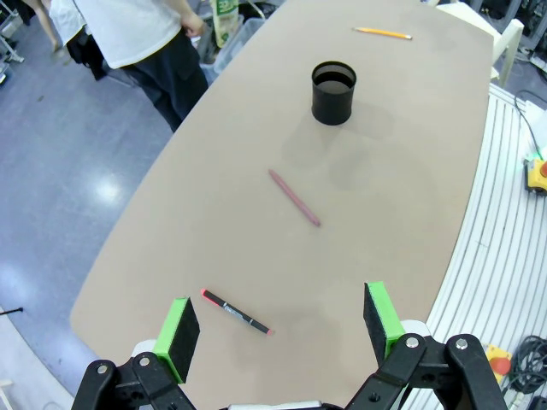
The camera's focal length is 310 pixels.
[request] Which sits further from the lens, the surface at 366,222 or the surface at 60,17?
[reply] the surface at 60,17
[request] At what distance from the camera does the surface at 468,161 appear? I need it in centimetres.
[reply] ~54.3 centimetres
[request] Say the depth of the surface at 55,184. I need it in centimetres.
[reply] ~183.7 centimetres
[request] Estimate how far from the lens the surface at 356,339 is. I need it in centimetres.
[reply] ~47.0 centimetres
[request] For this image, determine the depth of the surface at 161,55. I need it in centimetres.
[reply] ~94.3 centimetres
[request] Check whether the distance from the camera to the surface at 34,78 is below 100 centimetres. Write 1 for yes and 0 for no.
[reply] 0
[request] Could you work out the distance between the surface at 468,161 and the surface at 55,184? I need it in centimetres.
[reply] ~236.0 centimetres
[request] From the surface at 34,78, how far is the surface at 366,222? I need it in centimetres.
[reply] ~353.5 centimetres
